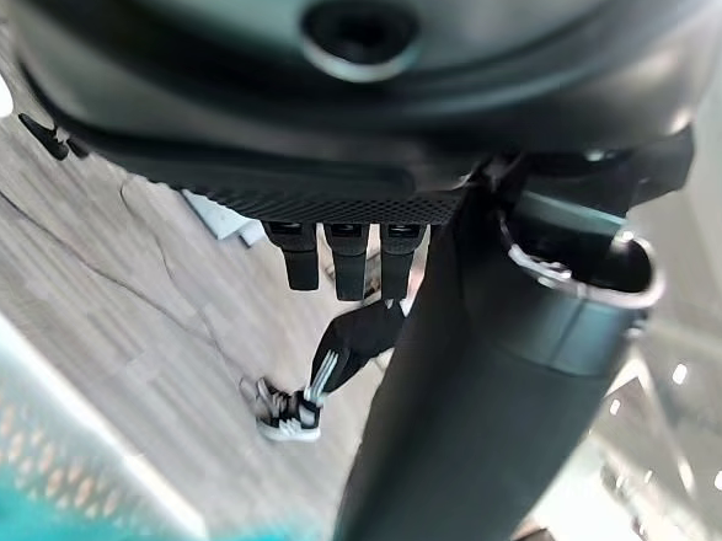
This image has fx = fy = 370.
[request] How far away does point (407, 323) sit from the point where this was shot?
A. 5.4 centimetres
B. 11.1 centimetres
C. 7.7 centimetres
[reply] C.
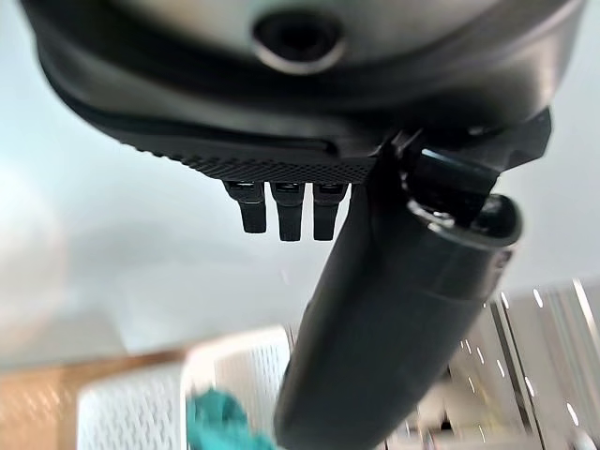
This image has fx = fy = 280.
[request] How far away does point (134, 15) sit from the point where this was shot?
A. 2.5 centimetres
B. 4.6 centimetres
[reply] B.
